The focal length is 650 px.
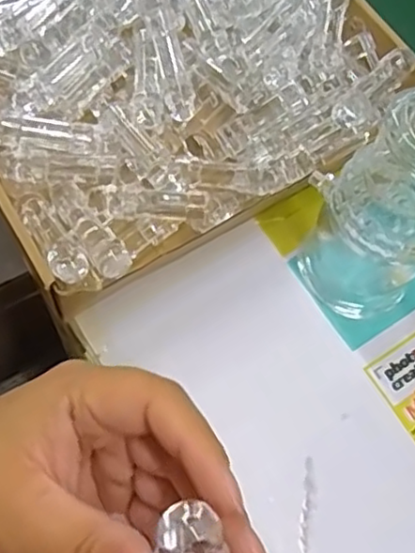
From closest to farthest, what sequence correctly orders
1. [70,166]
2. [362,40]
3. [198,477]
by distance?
[198,477] → [70,166] → [362,40]

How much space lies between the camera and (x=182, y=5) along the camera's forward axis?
49.7 cm

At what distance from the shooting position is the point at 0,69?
0.466 m

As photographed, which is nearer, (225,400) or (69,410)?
(69,410)

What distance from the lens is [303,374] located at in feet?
1.394

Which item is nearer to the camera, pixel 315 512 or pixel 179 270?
pixel 315 512

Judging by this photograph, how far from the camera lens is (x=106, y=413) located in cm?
21.9

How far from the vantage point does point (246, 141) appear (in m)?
0.444

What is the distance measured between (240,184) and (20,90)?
166mm

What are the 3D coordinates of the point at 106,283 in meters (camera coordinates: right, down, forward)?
(-0.060, 0.003, 0.396)

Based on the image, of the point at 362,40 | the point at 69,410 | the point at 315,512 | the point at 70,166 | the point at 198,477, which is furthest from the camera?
the point at 362,40

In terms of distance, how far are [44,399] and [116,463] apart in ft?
0.116

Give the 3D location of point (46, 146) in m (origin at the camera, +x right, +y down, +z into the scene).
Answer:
(-0.109, -0.088, 0.442)

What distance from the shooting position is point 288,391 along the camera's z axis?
1.388 ft

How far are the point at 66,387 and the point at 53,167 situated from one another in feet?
0.802

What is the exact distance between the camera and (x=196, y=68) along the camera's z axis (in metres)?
0.494

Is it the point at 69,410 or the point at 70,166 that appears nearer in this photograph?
the point at 69,410

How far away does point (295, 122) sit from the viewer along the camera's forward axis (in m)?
0.448

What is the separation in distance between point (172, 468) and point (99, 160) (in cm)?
27.0

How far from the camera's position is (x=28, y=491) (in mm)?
217

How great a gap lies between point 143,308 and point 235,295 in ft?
0.206

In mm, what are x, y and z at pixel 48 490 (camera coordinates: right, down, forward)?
(-51, 68, 217)

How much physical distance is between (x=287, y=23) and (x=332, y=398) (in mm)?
264
